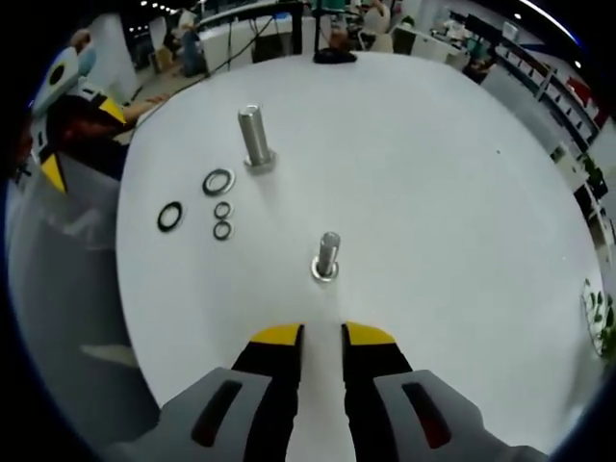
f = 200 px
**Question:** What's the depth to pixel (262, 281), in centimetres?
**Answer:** 14.6 centimetres

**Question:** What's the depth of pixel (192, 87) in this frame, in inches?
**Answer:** 12.2 inches

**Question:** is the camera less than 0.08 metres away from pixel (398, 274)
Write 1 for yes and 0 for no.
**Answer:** 0

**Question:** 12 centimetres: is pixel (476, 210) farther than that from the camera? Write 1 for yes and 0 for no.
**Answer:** 1

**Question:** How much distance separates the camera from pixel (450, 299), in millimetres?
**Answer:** 139 millimetres

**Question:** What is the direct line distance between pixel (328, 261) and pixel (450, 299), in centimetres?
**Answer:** 11.8 centimetres

